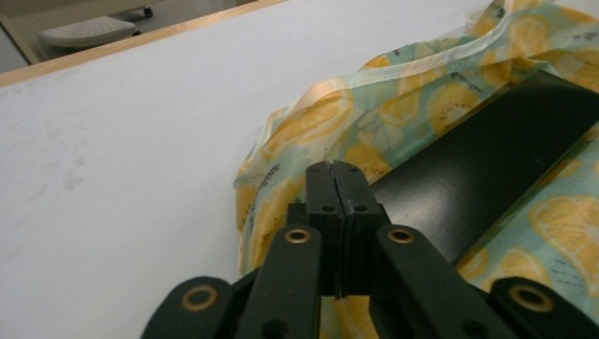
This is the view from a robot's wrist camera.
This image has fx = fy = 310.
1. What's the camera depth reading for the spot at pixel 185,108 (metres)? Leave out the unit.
0.275
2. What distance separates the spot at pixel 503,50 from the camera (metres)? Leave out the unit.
0.202
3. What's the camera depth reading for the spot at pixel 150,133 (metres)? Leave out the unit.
0.252
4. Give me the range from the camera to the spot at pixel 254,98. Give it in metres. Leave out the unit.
0.284
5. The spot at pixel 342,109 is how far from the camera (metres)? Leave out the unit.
0.132
